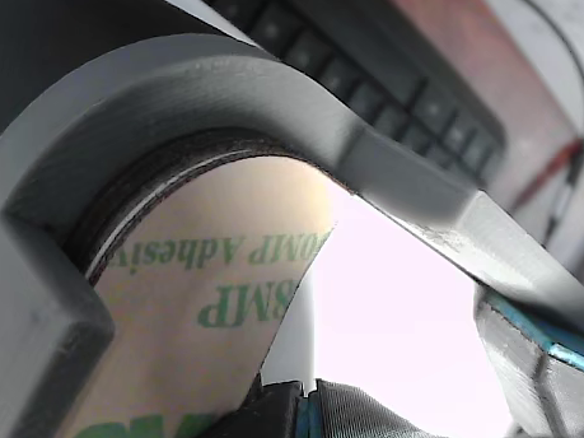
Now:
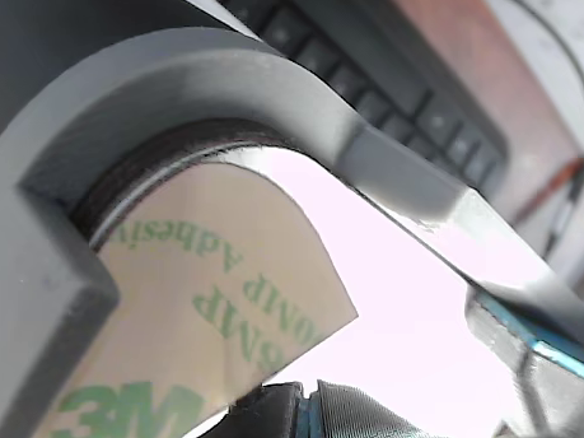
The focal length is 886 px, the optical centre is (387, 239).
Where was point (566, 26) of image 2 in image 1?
[557, 8]
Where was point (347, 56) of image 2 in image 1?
[340, 49]
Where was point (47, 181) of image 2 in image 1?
[34, 207]
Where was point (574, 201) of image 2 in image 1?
[573, 184]
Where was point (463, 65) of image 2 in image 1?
[457, 53]
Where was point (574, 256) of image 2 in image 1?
[574, 239]
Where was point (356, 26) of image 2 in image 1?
[347, 18]
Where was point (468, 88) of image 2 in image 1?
[463, 75]
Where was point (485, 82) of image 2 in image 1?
[479, 68]
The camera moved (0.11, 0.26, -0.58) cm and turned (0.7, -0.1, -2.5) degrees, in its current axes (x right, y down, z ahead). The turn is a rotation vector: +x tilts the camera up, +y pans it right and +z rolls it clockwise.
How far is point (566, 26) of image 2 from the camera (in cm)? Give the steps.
Match in image 1: (557, 8)
Lens distortion: too large to triangulate
Depth by eye ≈ 181.2 cm
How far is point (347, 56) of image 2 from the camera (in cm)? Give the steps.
Match in image 1: (340, 49)
Lens distortion: small
Without the rotation = (340, 49) rotated by (-0.7, 0.1, 2.5) degrees = (350, 58)
Shift in x = 350 − 347 = 3 px, too small to triangulate
Depth by eye ≈ 57.4 cm
